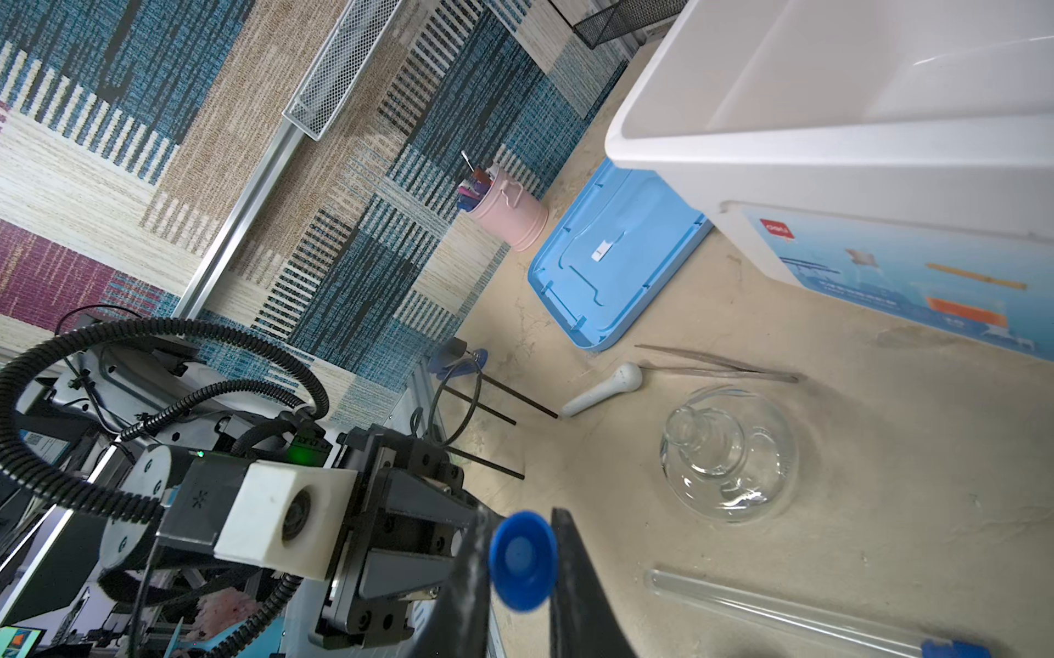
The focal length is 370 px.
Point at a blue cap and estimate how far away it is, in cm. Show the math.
Location: (525, 556)
Edge pixels: (489, 561), (557, 561)
Apparent size = 557 - 489 = 68 px
True size ≈ 1.4 cm
Depth = focal length * true size / apparent size = 370 * 1.4 / 68 = 7.6 cm
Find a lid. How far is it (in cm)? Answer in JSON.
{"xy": [627, 234], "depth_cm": 45.2}
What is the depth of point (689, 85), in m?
0.237
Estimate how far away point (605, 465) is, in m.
0.339
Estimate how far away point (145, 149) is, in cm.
54.9
